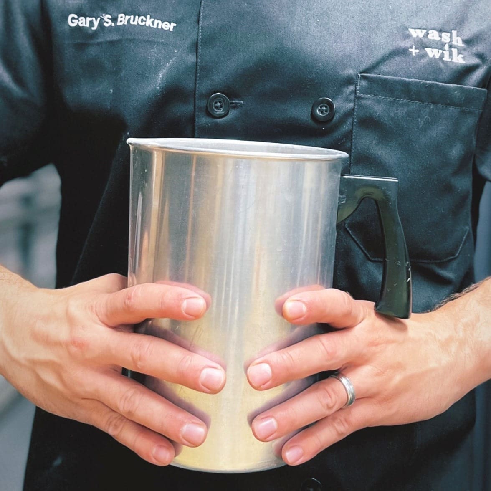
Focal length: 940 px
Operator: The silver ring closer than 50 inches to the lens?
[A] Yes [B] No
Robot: A
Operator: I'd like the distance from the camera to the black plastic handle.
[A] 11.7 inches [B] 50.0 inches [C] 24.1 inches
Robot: C
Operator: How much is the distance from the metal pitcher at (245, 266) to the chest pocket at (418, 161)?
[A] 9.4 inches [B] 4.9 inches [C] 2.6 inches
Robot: A
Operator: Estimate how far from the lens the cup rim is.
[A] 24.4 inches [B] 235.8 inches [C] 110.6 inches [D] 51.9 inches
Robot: A
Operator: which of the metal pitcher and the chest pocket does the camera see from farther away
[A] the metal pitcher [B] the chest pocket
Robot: B
